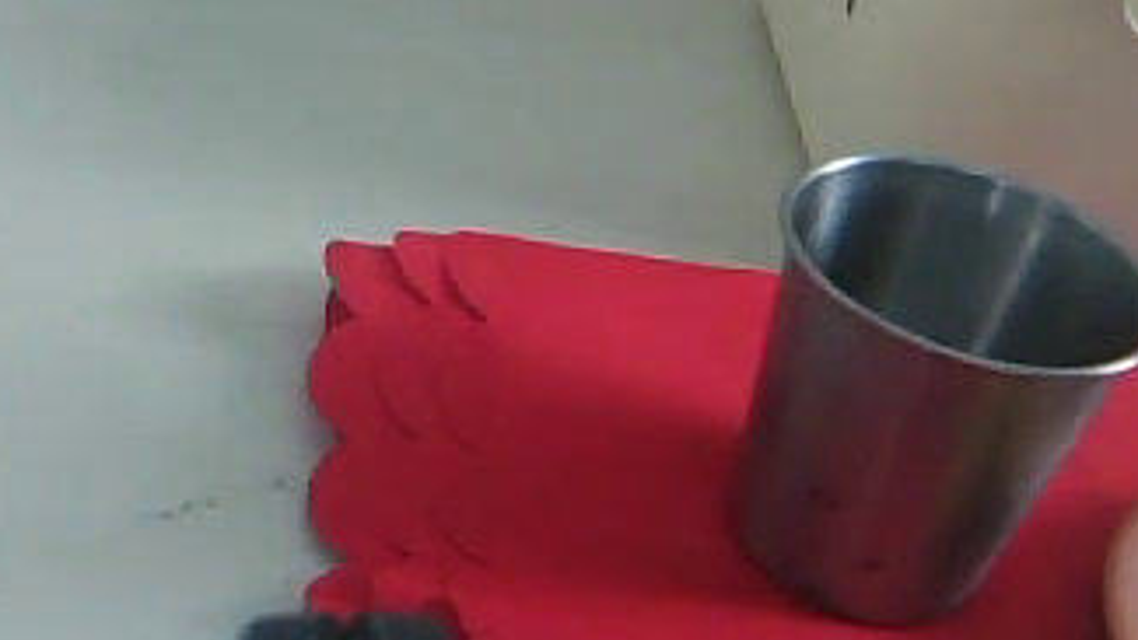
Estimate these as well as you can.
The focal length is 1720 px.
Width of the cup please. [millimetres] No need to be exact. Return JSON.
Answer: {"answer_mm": 63}
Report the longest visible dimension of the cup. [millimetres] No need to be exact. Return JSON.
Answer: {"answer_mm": 96}
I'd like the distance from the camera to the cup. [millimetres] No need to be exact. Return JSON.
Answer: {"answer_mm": 369}
